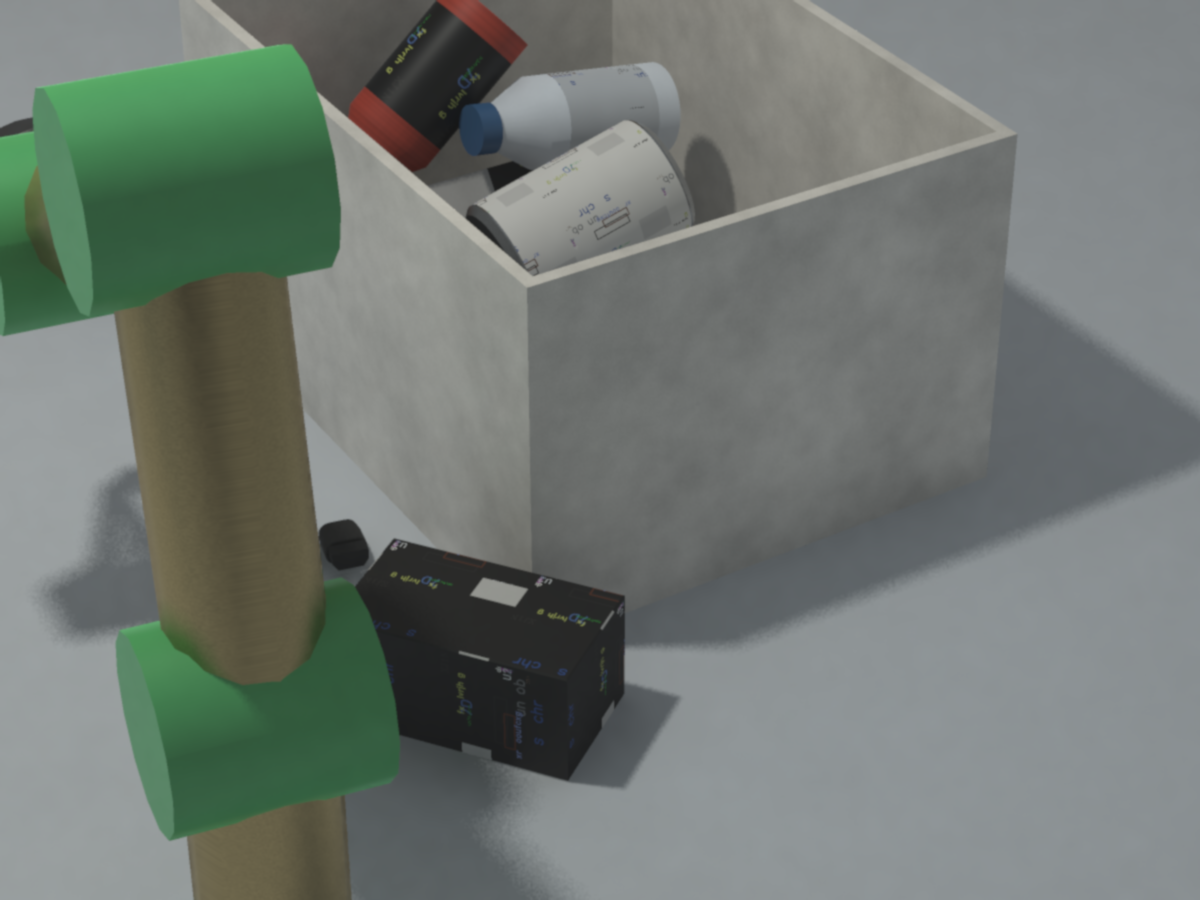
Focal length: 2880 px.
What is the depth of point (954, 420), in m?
1.603
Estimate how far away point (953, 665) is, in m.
1.499
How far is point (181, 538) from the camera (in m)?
1.096
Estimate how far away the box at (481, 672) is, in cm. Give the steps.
True size ≈ 9.6 cm
Edge pixels: (462, 751), (508, 567)
Size in the image = √((508 - 462)² + (751 - 567)²) = 190 px
Distance = focal length × true size / size in the image = 2880 × 9.6 / 190 = 145.5 cm
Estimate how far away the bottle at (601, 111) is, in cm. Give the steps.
True size ≈ 13.4 cm
Edge pixels: (460, 133), (678, 100)
Size in the image = √((678 - 460)² + (133 - 100)²) = 220 px
Distance = focal length × true size / size in the image = 2880 × 13.4 / 220 = 175.4 cm
